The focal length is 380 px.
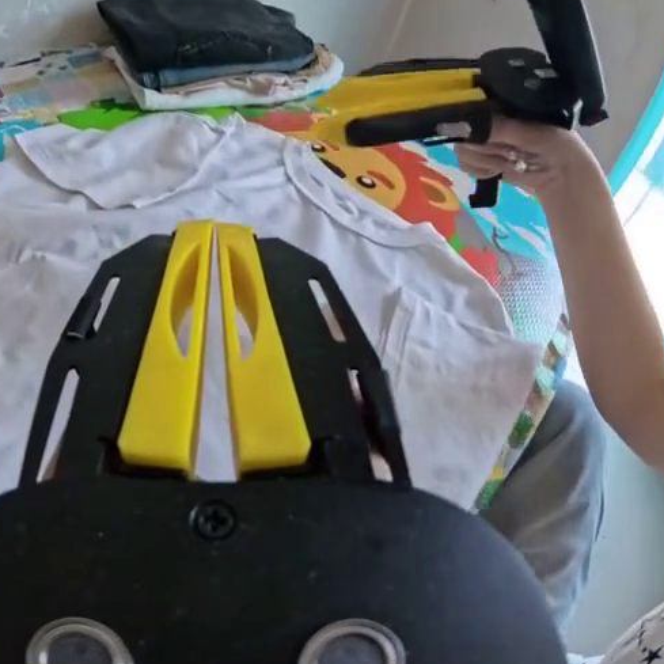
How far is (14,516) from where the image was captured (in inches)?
1.71

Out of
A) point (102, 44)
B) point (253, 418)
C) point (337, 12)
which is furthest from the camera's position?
point (337, 12)

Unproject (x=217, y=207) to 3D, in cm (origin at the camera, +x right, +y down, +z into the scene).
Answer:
(-13.3, -14.5, 41.9)

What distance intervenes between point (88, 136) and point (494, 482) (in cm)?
63.5

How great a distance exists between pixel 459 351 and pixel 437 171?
42.1 centimetres

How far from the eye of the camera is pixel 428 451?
33.6cm

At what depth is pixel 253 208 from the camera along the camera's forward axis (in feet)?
1.45

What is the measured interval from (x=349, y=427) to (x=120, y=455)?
0.141ft

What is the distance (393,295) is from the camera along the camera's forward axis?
0.44 metres

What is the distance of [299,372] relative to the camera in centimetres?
8.1

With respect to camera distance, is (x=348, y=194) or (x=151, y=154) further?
(x=348, y=194)

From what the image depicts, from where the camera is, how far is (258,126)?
544 mm

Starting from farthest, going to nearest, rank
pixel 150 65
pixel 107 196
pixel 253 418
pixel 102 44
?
pixel 102 44 → pixel 150 65 → pixel 107 196 → pixel 253 418

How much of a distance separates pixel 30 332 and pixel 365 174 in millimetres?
533

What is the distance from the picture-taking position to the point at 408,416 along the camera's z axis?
1.157ft

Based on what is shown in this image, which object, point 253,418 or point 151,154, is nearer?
point 253,418

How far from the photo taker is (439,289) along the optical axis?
47.3 cm

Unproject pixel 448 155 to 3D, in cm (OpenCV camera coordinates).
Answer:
(26.7, -35.4, 75.7)

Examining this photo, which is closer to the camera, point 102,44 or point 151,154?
point 151,154

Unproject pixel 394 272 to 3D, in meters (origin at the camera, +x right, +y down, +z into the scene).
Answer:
(0.076, -0.069, 0.467)

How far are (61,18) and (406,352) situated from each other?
957 mm

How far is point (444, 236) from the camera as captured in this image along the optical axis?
1.861 ft

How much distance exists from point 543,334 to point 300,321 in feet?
1.73
